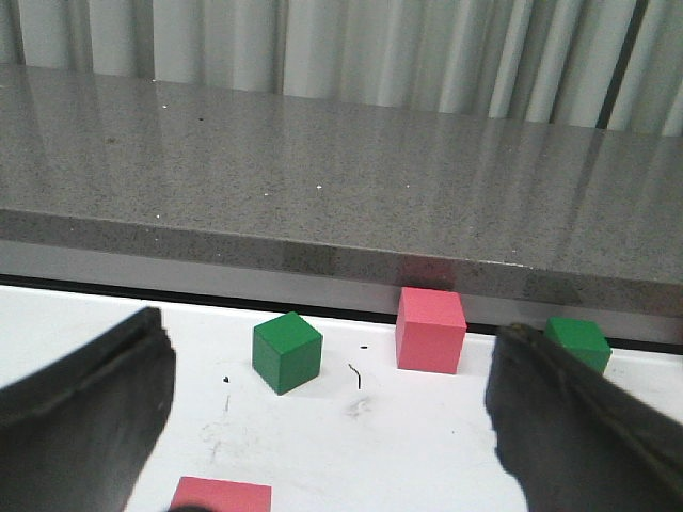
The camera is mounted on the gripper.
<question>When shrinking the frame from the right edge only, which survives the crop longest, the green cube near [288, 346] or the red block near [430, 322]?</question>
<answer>The green cube.</answer>
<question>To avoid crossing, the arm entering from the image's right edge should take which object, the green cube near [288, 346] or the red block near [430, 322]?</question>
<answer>The red block.</answer>
